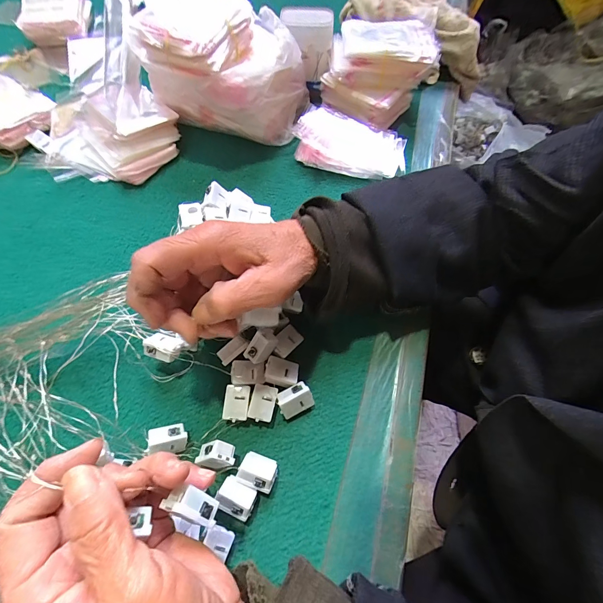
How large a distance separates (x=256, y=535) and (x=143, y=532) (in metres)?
0.10

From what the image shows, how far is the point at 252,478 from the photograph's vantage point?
226mm

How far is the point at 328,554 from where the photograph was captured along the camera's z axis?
8.77 inches

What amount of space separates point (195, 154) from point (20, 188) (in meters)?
0.20

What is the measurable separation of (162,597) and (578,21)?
5.586 feet

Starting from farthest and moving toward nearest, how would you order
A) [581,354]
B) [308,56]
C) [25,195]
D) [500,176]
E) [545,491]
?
1. [308,56]
2. [25,195]
3. [500,176]
4. [545,491]
5. [581,354]

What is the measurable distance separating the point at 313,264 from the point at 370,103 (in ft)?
0.96

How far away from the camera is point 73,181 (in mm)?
366

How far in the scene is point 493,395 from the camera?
279 mm

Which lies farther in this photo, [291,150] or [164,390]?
[291,150]

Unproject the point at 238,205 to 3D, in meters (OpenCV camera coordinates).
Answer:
(-0.059, -0.090, 0.299)

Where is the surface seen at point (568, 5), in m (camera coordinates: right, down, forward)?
(0.865, -0.958, 1.033)

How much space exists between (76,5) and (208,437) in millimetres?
649

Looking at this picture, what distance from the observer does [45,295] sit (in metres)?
0.30

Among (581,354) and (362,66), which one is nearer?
(581,354)

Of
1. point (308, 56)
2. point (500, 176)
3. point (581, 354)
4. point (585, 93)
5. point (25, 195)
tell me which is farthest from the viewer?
point (585, 93)

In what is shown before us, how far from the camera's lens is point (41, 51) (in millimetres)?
476

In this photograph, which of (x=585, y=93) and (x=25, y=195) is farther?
(x=585, y=93)

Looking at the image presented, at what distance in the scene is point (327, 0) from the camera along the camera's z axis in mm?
599

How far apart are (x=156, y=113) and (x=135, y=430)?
381 millimetres

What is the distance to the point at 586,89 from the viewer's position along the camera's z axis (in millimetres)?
1100

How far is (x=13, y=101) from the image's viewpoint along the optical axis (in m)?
0.39

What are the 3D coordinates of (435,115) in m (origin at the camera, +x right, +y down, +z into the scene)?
(0.191, -0.264, 0.452)
